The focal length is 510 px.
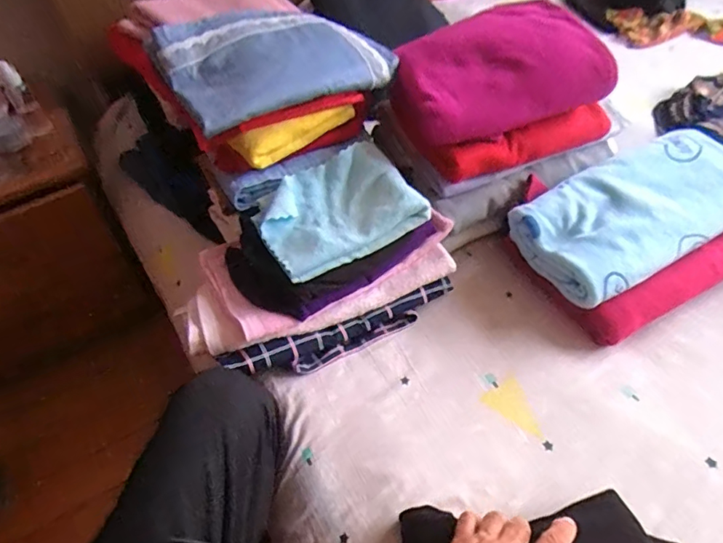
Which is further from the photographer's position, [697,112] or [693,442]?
[697,112]

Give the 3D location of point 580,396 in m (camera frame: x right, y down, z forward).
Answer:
(0.258, 0.147, 0.609)

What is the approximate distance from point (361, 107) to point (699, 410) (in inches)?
22.25

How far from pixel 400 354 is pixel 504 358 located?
0.131m

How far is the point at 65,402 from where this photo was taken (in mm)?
1080

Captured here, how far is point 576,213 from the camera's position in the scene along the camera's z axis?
0.683 m

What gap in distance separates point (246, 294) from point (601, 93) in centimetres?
53.9

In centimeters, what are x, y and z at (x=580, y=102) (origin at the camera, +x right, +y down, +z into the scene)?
(29.3, -22.6, 68.0)

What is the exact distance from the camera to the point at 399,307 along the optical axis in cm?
68.5

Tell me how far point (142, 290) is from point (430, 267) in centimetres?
64.4

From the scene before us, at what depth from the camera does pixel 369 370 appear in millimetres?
641

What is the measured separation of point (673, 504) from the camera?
524 mm

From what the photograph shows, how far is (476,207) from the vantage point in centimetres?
73.2

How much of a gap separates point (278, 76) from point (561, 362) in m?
0.524

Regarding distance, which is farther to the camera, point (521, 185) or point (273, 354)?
point (521, 185)

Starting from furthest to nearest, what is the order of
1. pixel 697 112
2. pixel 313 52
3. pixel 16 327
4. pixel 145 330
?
pixel 145 330, pixel 16 327, pixel 697 112, pixel 313 52

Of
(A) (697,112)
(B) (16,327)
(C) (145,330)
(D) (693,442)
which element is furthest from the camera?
(C) (145,330)

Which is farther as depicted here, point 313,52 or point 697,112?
point 697,112

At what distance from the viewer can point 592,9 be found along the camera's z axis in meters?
1.160

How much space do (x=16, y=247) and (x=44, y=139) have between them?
209 millimetres

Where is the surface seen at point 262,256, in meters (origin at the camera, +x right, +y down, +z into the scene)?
(-0.126, -0.019, 0.643)

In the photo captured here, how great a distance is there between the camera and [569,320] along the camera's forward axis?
0.670m

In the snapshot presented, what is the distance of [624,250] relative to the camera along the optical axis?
2.058 ft
